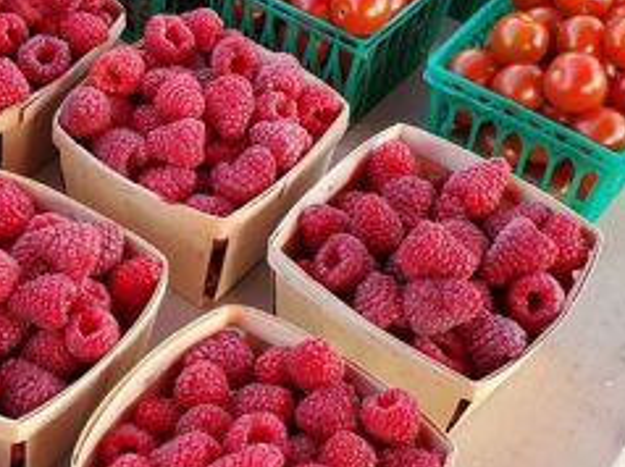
Prompt: Please report the distance between the lens and the green plastic basket near (x=332, y=43). No need to be exact. Tell me briefly.
Response: Roughly 0.71 meters from the viewpoint.

Prompt: Kindly provide the distance between the green plastic basket near (x=332, y=43) and the surface at (x=487, y=229). No need to be exact. Tell me briefly.
Response: Estimated: 0.12 meters.

Prompt: In this picture, how far from the camera is the surface at (x=48, y=347)? No need to be exact. Answer in a sentence.
Response: The camera is 0.58 meters from the surface at (x=48, y=347).

Prompt: What's the depth of the surface at (x=576, y=402) in this frame? No need to be exact. Tell me briefly.
Response: Maybe 0.65 meters.

Prompt: Checking: how far is the surface at (x=555, y=250) from the surface at (x=48, y=347)? No need to be exact. Tell me briefly.
Response: About 0.18 meters apart.

Prompt: At what distance from the camera does the surface at (x=555, y=250) appear? No need to be exact. Answer in a sentence.
Response: The depth is 0.61 meters.

